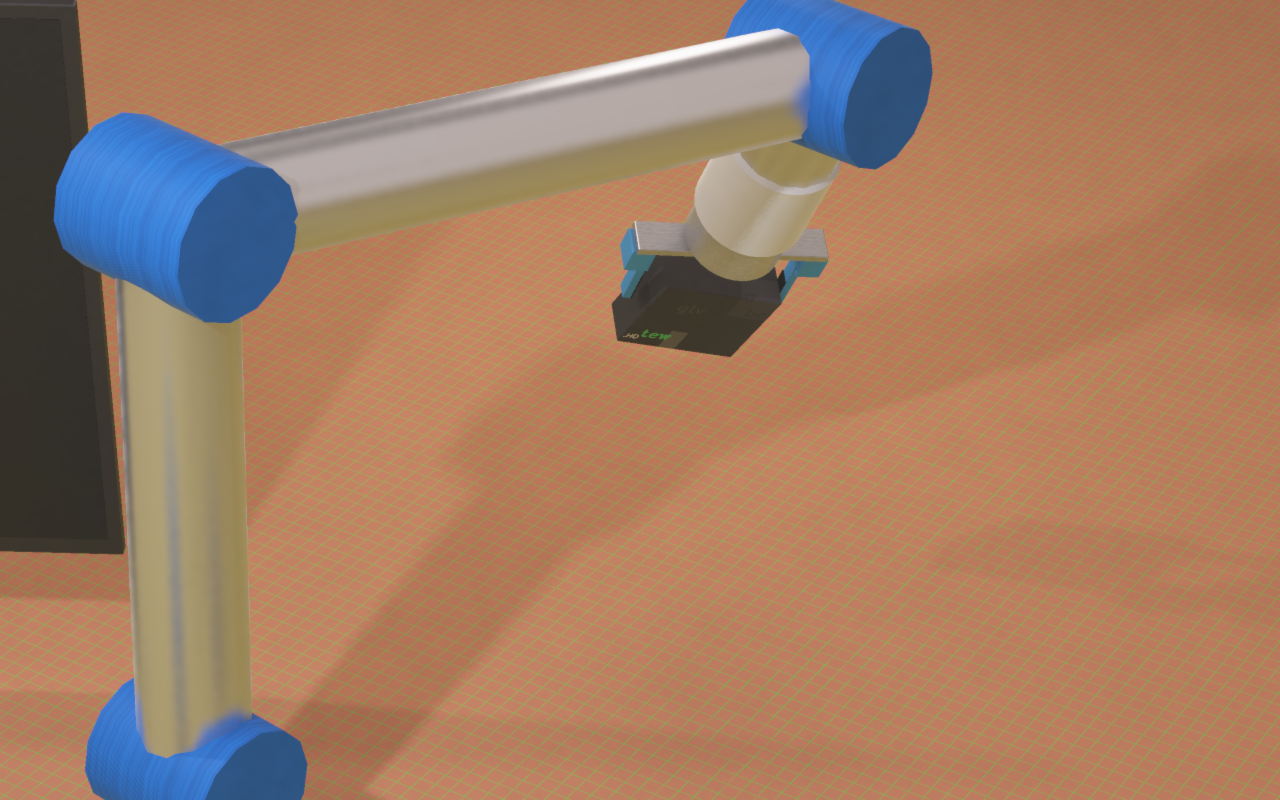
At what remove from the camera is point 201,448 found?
6.106 ft

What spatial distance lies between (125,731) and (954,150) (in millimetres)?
1120

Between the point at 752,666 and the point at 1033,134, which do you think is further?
the point at 1033,134

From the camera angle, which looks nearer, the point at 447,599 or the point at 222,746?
the point at 222,746

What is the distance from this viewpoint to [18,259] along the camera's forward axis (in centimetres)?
206.1

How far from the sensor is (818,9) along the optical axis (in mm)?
2019

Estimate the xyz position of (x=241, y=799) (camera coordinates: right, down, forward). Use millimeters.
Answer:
(-226, 227, 1968)

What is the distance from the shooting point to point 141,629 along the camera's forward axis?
192.8 cm

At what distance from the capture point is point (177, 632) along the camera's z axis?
1.917m

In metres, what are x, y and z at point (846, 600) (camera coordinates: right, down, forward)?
(0.138, 0.134, 2.321)

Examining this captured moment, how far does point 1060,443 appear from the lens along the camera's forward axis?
97.94 inches

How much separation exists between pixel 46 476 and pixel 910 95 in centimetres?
58.1

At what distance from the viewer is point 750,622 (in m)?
2.299

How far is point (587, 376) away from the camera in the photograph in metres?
2.563

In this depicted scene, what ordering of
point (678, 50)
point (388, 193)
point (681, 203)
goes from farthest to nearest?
point (681, 203) → point (678, 50) → point (388, 193)

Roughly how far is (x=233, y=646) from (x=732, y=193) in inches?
16.52

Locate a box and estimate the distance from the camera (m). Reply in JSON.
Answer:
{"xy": [694, 308], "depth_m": 2.227}

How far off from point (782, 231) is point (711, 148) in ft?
0.514
